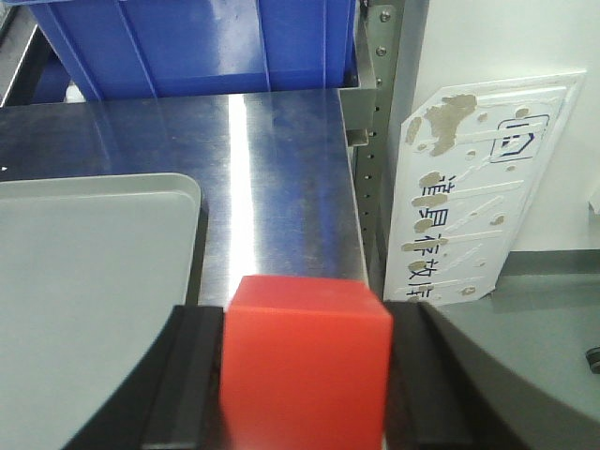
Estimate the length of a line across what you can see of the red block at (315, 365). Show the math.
Actual size: about 3.1 cm
Endpoints: (222, 360), (389, 370)
Apparent size = sqrt((389 - 222)^2 + (370 - 360)^2) = 167 px
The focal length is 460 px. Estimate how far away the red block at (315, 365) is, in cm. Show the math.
Depth = focal length * actual size / apparent size = 460 * 3.1 / 167 = 8.5 cm
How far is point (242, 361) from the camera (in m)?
0.088
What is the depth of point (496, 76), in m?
0.784
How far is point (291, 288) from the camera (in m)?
0.104
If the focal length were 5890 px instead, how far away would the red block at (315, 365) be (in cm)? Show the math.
Depth = focal length * actual size / apparent size = 5890 * 3.1 / 167 = 109.3 cm
